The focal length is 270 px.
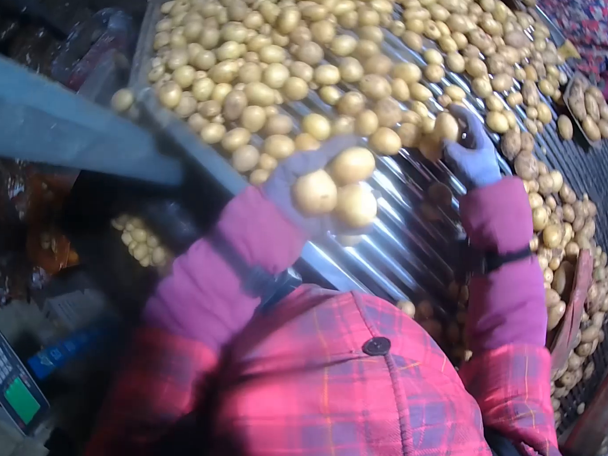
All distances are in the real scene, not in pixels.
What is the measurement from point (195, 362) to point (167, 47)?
0.52 meters

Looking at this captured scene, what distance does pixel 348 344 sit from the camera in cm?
19.3

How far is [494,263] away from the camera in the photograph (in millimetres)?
260

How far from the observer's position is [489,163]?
0.27 meters

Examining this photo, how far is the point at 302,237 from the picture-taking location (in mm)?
301

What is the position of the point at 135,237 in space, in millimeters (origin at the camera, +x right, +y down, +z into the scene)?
(-509, 29, 709)

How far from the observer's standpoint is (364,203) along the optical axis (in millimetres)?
287

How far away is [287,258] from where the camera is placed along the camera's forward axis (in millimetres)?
302

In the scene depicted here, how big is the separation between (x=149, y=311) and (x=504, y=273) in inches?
15.58

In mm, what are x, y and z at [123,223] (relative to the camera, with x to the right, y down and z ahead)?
(-565, -11, 718)

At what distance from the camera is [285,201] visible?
286mm

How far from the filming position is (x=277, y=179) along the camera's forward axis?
0.913 feet

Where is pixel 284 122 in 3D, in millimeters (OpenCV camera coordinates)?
(-30, -161, 395)

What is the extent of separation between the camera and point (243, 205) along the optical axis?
27.9cm
